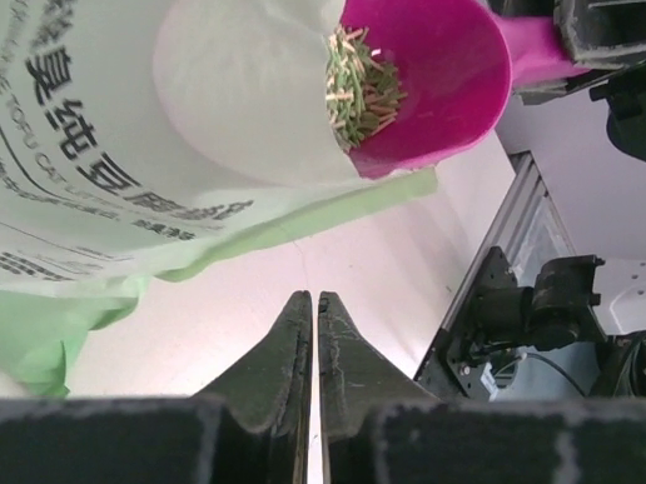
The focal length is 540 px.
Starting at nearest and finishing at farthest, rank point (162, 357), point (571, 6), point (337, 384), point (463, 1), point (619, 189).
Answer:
point (337, 384) < point (463, 1) < point (571, 6) < point (162, 357) < point (619, 189)

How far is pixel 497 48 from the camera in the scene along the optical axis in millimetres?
168

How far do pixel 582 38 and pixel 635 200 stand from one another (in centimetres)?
69.7

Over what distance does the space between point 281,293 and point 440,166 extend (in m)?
0.30

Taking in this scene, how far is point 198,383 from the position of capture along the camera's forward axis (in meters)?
0.38

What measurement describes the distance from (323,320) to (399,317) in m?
0.45

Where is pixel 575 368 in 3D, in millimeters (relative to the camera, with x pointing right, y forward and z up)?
(388, 827, -195)

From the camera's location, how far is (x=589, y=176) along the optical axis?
814 mm

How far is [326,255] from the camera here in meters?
0.49

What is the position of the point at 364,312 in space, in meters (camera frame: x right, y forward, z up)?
(0.040, 0.514, -0.067)

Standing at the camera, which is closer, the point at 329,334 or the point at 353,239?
the point at 329,334

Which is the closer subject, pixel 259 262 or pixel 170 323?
pixel 170 323

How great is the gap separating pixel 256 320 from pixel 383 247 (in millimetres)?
179

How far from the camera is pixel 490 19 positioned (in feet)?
0.55

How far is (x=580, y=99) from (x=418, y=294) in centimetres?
40.4

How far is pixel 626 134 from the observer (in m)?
0.35

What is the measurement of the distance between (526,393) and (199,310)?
50.5cm

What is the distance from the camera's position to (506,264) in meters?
0.71

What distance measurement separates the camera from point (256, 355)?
9.8cm

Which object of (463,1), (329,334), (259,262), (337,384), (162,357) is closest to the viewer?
(337,384)

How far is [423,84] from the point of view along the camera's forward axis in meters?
0.18

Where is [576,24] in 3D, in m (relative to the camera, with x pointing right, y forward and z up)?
(0.097, 0.205, 0.084)

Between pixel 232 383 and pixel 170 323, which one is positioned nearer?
pixel 232 383
